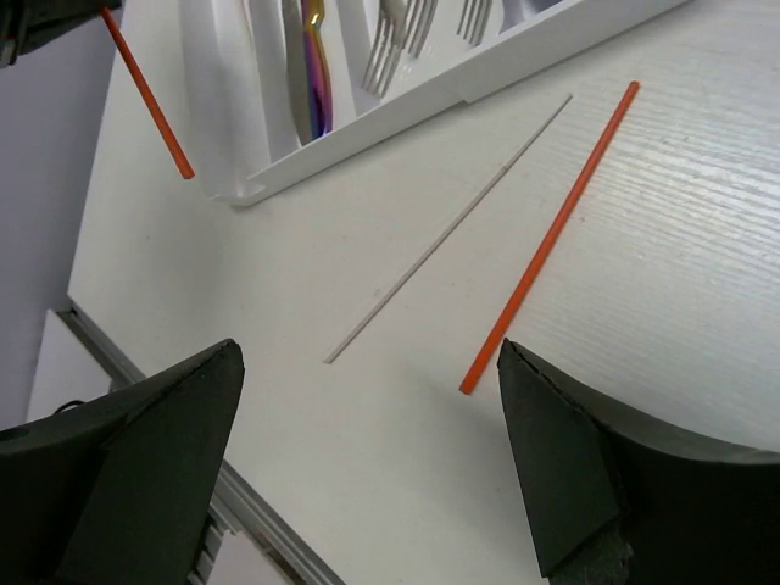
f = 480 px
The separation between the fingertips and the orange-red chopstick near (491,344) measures 14 cm.
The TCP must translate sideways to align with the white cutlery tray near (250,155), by 11 cm to the left.
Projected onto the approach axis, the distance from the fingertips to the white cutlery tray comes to 26 cm.
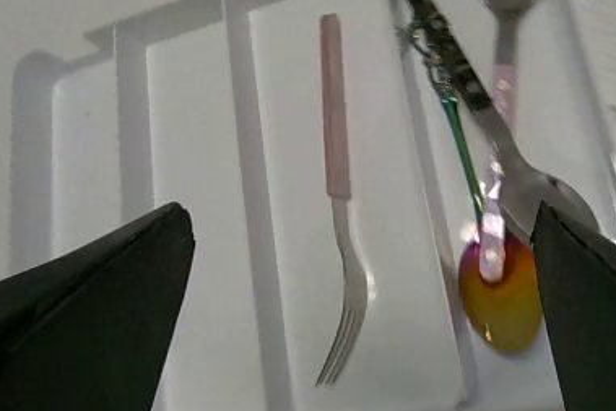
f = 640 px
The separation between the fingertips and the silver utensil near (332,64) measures 25 cm.
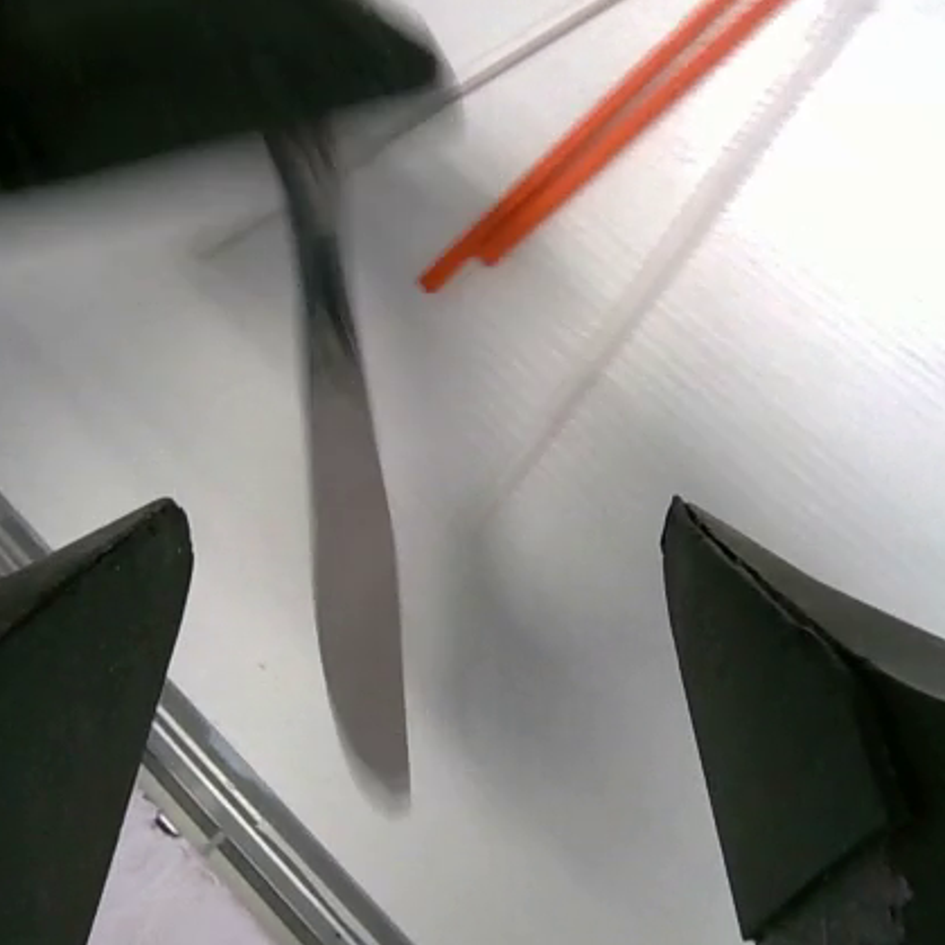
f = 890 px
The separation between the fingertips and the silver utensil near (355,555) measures 17 cm.
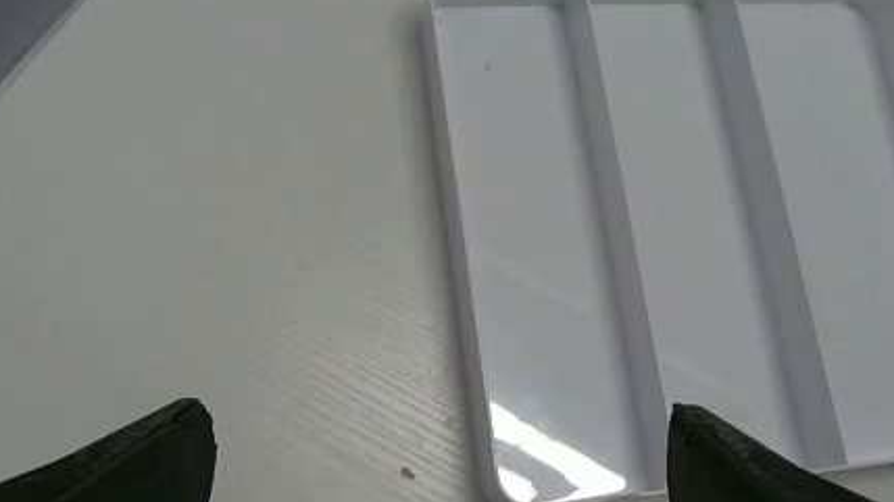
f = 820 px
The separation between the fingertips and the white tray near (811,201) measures 35 cm.
